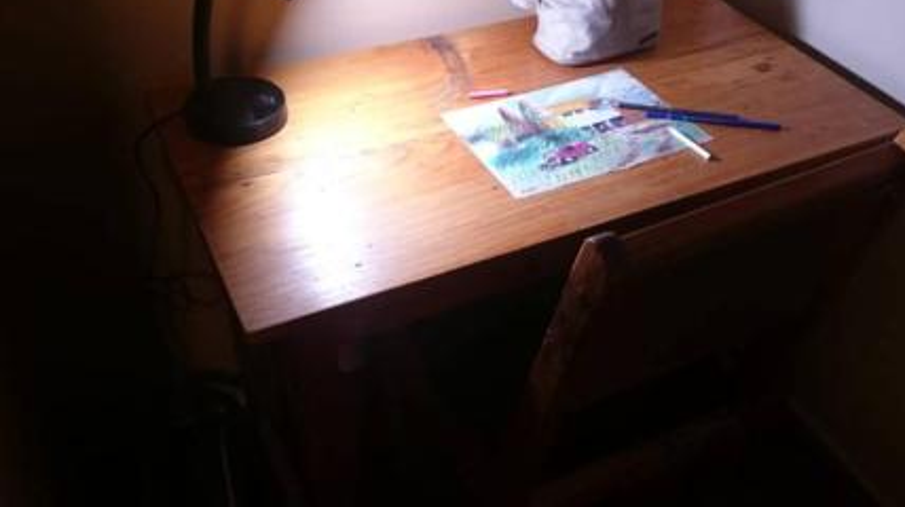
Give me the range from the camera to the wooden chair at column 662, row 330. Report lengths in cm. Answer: 141.2 cm
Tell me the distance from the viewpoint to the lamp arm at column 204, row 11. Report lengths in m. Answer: 1.449 m
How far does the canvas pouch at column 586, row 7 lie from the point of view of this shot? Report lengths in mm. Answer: 1684 mm
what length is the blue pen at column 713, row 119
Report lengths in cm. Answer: 18.5 cm
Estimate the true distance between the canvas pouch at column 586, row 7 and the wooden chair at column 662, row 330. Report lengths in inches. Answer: 19.7 in
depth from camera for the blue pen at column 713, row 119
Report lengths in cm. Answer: 161.9 cm
